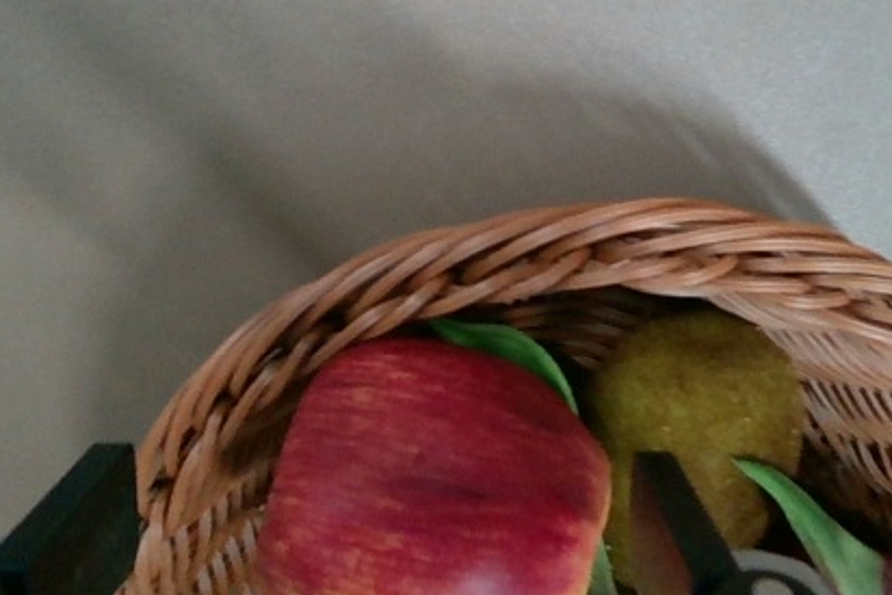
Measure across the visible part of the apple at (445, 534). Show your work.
Real span ≈ 6.6 cm
Opposite edges: (270, 494), (589, 567)
Span in pixels = √((589 - 270)² + (567 - 494)²) = 327 px
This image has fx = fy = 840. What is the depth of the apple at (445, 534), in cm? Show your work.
Depth = focal length · real span / span in pixels = 840 · 6.6 / 327 = 17.0 cm
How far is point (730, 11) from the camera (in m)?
0.215
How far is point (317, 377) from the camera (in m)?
0.177
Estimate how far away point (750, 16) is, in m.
0.215
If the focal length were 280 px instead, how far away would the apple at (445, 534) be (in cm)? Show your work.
Depth = focal length · real span / span in pixels = 280 · 6.6 / 327 = 5.7 cm
